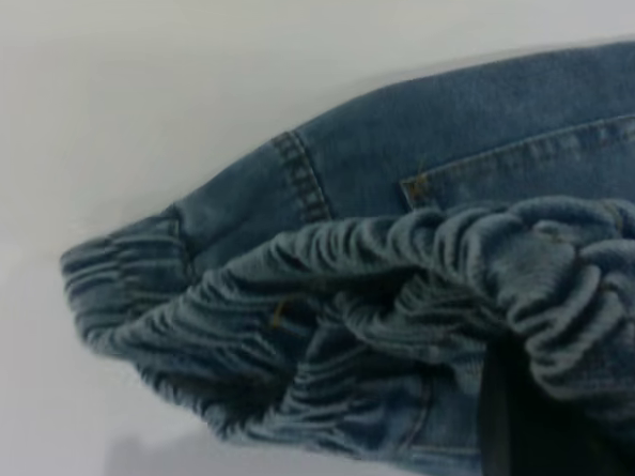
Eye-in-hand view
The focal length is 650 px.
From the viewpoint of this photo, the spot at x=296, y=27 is 28.3 cm away.
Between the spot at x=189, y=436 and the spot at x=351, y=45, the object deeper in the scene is the spot at x=351, y=45.
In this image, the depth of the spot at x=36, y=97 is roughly 25.9 cm.
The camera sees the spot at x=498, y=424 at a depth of 11.1 cm.
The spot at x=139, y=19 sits 27.3 cm from the camera.
